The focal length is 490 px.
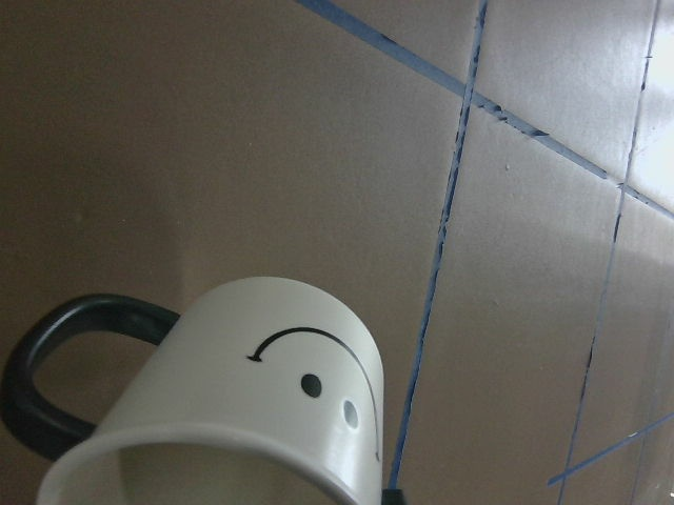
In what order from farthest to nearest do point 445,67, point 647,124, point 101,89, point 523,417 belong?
point 647,124 > point 523,417 > point 445,67 > point 101,89

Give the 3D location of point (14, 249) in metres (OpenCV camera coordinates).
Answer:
(-0.133, -0.002, 0.200)

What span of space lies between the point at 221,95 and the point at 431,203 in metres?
0.170

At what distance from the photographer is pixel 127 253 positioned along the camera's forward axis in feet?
0.748

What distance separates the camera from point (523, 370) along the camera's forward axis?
48.1cm

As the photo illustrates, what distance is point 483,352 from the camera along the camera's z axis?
0.431 metres

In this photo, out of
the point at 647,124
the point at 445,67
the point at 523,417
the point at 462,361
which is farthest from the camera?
the point at 647,124

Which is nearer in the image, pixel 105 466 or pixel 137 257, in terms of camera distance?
pixel 105 466

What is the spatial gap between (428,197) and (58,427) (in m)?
0.273

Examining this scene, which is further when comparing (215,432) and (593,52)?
(593,52)

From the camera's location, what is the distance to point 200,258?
25.1cm

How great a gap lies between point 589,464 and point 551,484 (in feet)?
0.331

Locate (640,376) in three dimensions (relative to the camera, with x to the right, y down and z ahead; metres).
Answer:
(0.436, 0.175, 0.699)

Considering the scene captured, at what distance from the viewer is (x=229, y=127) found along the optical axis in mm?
245

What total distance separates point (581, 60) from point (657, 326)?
0.456 m

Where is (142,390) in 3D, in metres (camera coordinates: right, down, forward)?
(-0.043, 0.030, 0.108)

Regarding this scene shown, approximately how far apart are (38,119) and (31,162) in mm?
18

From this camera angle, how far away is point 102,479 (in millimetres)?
113

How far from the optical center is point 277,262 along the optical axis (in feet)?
0.918

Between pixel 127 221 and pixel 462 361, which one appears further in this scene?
pixel 462 361

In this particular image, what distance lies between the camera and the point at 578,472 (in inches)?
24.73

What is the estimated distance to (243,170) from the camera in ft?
0.836

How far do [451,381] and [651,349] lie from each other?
0.463m
